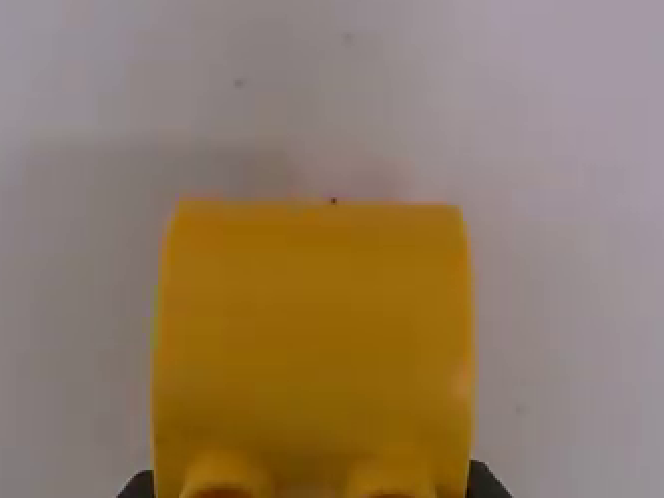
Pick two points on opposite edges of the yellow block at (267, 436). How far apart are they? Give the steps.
Real span ~ 3.2 cm
Edges: (154, 434), (472, 442)
Apparent span = sqrt((472 - 154)**2 + (442 - 434)**2) = 318 px
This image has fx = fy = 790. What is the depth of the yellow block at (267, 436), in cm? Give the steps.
Depth = focal length * real span / apparent span = 790 * 3.2 / 318 = 7.9 cm
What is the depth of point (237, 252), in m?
0.083
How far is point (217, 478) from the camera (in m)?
0.076
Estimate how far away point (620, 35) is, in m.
0.102
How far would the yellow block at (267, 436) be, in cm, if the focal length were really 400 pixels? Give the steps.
Depth = focal length * real span / apparent span = 400 * 3.2 / 318 = 4.0 cm
